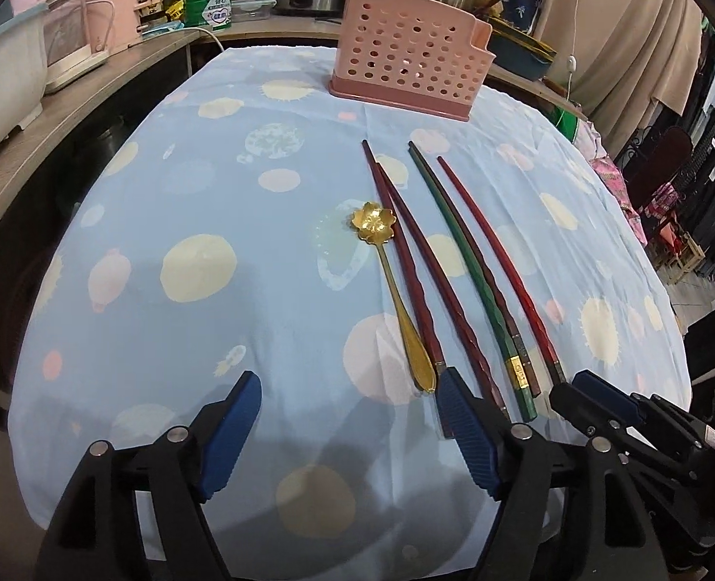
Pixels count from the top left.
| measured distance the spot at (x=194, y=237) to the spot at (x=573, y=460) (centimetres) | 20.9 |
| depth to the spot at (x=196, y=93) (centimetres) | 25.8 |
| larger camera distance the spot at (x=573, y=460) or the spot at (x=123, y=156) | spot at (x=123, y=156) |
| the spot at (x=402, y=304) camera distance (centimetres) | 16.6 |
